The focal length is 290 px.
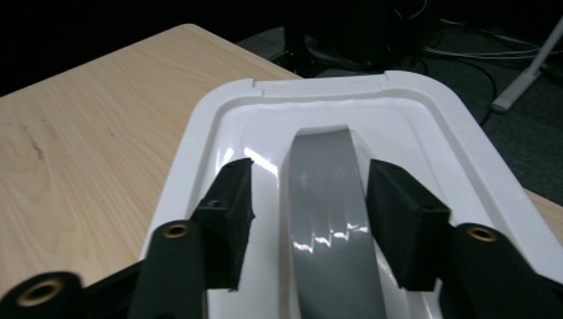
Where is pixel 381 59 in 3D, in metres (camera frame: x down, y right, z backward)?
(-0.558, 0.559, -1.602)

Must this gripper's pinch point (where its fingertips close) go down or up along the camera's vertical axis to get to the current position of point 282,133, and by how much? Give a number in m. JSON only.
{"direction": "up", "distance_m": 0.022}

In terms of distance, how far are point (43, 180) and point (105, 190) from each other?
87 mm

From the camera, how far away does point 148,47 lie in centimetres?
54.2

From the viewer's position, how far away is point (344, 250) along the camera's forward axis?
78 millimetres

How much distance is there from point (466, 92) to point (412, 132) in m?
1.60

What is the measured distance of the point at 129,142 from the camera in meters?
0.37

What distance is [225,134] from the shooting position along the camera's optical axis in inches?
6.99

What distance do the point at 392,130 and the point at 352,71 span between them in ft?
5.35

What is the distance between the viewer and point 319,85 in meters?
0.20

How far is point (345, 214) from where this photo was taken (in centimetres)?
9.4

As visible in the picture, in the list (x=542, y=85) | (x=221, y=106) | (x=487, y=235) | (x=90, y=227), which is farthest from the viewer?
(x=542, y=85)

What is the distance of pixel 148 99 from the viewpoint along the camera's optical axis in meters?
0.43

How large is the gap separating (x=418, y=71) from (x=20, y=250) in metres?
1.79

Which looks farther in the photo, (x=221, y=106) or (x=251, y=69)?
(x=251, y=69)

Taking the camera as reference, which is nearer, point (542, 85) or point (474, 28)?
point (542, 85)

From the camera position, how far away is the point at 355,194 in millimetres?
85

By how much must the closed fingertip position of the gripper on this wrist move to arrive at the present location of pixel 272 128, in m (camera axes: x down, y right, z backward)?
(-0.026, -0.014, -0.069)

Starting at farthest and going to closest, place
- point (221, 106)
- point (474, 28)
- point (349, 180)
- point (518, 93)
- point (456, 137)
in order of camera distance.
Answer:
point (474, 28), point (518, 93), point (221, 106), point (456, 137), point (349, 180)

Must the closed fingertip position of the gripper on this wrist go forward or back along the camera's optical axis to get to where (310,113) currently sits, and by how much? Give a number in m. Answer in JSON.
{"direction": "forward", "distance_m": 0.076}

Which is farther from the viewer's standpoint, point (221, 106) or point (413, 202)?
point (221, 106)

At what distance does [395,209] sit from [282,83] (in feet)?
0.47

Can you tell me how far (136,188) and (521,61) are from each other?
206.5 cm

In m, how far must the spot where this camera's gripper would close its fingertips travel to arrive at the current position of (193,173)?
0.07

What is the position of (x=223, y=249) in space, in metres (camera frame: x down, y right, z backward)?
(0.023, -0.015, -0.073)

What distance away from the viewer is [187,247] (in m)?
0.06

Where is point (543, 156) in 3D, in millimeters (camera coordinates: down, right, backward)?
(-13, 1079, -1179)
